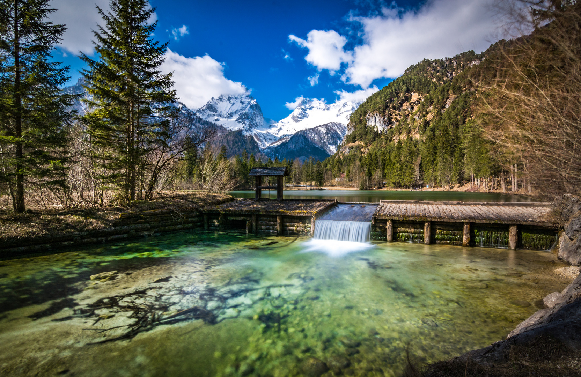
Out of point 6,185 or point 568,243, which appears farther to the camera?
point 6,185

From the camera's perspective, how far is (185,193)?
1902 cm

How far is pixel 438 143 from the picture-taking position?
74.9m

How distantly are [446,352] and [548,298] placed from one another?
12.1 ft

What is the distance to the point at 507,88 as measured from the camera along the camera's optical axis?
6270 millimetres

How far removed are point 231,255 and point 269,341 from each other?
5.91 meters

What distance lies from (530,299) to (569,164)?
133 inches

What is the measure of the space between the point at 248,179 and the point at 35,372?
3035 inches

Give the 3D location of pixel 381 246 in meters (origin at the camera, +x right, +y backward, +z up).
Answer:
(4.24, -10.73, -2.68)

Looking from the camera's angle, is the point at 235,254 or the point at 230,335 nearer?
the point at 230,335

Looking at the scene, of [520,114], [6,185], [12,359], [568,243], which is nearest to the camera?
[12,359]

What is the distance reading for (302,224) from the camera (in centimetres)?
1323

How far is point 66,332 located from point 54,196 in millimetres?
11598

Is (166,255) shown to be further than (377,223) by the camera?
No

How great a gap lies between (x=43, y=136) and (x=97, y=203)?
4.22 m

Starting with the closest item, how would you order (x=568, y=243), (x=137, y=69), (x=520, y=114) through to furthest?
1. (x=520, y=114)
2. (x=568, y=243)
3. (x=137, y=69)

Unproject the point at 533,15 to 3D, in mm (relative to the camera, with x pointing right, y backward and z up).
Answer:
(5094, -4848, 3636)

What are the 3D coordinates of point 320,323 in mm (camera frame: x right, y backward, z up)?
(621, -4867, -2842)

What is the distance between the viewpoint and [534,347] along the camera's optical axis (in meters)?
2.03

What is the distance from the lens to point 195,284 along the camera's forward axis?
678cm

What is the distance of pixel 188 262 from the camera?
8.80m

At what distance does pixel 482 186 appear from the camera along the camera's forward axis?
173 feet

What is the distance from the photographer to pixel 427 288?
21.2 ft
